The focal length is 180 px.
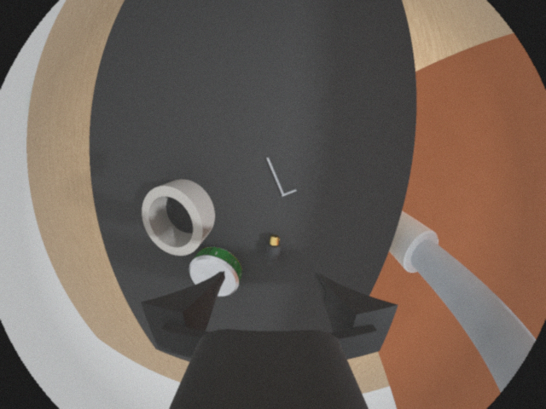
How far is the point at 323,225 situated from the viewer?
264mm

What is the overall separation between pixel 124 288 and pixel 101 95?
0.48m

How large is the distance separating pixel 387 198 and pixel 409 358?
2.034 ft

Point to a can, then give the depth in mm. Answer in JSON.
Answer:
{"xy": [214, 264], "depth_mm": 253}

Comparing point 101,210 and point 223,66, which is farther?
point 101,210

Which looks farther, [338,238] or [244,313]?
[244,313]

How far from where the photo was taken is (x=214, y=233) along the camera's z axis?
276mm

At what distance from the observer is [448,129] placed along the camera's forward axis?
0.35 meters

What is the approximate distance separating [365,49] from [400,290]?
2.477 feet

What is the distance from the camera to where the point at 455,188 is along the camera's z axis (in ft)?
1.13

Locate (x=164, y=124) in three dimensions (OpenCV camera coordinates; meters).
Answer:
(-0.166, -0.122, 0.229)

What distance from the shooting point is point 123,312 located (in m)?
1.52

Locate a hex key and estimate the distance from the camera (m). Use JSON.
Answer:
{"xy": [277, 181], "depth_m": 0.245}

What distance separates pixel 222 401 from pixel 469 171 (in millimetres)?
617

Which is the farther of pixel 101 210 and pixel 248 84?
pixel 101 210

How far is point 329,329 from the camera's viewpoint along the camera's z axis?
34.0cm

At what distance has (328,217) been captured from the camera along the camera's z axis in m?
0.26

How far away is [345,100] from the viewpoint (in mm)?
209

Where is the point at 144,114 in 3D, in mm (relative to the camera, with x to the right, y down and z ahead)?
(-209, -146, 223)
